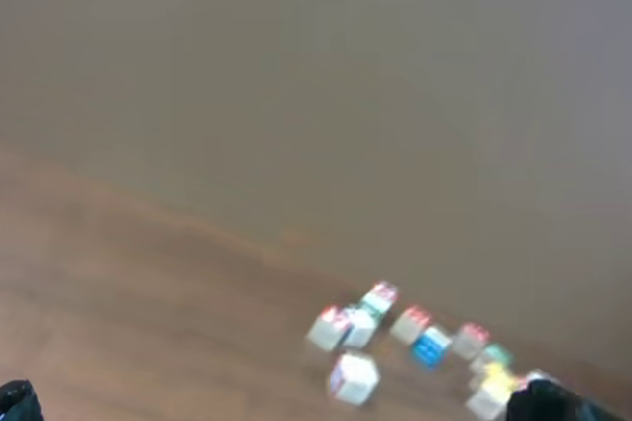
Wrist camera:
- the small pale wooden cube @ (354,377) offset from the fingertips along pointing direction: 27 cm
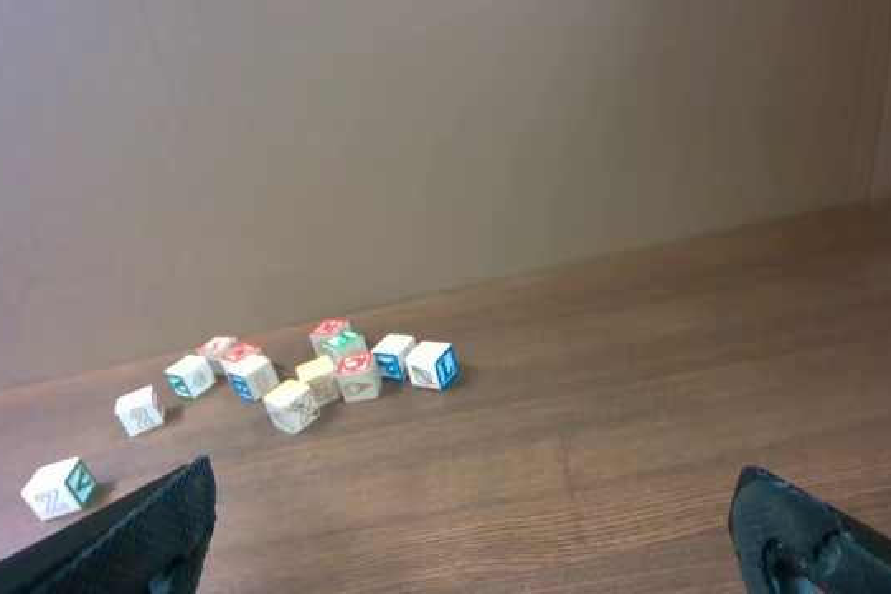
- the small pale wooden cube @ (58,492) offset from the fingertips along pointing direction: 23 cm
